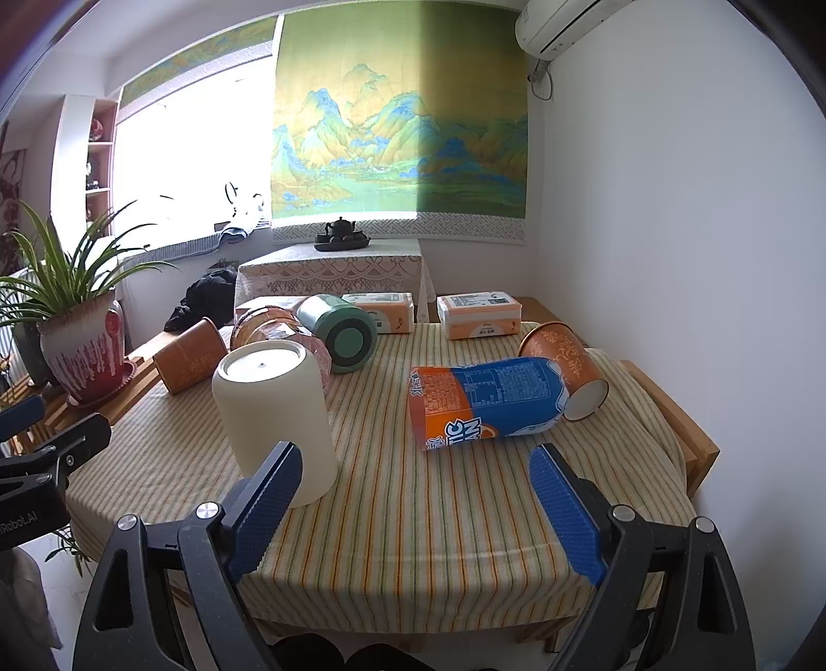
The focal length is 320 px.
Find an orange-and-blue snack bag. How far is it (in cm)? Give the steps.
Location: (511, 397)
Endpoints: (485, 363), (491, 437)
Size in the image = sqrt((491 - 485)**2 + (437 - 363)**2) = 74 px
Physical size ~ 5.8 cm
Depth = focal length * physical size / size in the image = 320 * 5.8 / 74 = 25.1 cm
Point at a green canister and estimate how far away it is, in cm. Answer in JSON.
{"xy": [334, 320], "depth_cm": 33.1}
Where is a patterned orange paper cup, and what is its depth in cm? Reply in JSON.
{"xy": [552, 341], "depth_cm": 29.4}
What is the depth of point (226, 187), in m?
2.041
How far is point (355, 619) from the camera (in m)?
0.149
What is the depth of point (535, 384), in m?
0.234
